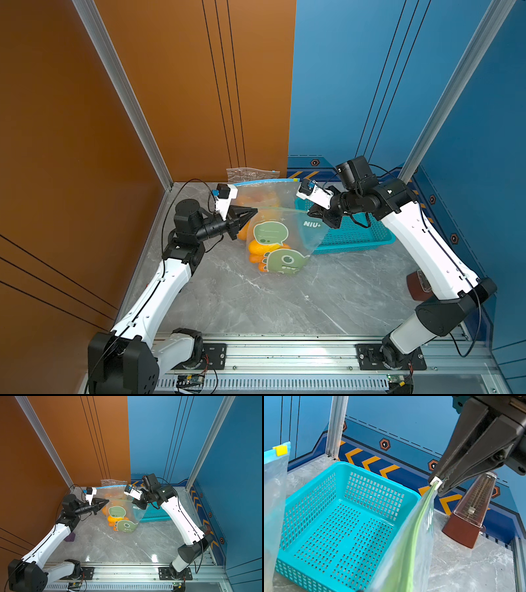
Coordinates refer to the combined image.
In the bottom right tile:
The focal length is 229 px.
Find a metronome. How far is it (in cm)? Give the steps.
Position in the image: (471, 512)
Endpoints: (456, 541), (495, 474)
Size in the image = sqrt((495 - 456)^2 + (541 - 474)^2) = 78 px
Real size: about 20.6 cm
Distance = focal length * real size / size in the image = 229 * 20.6 / 78 = 60.5 cm
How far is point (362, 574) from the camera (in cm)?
49.7
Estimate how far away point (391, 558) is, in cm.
10.1
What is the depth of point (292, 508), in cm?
48.6
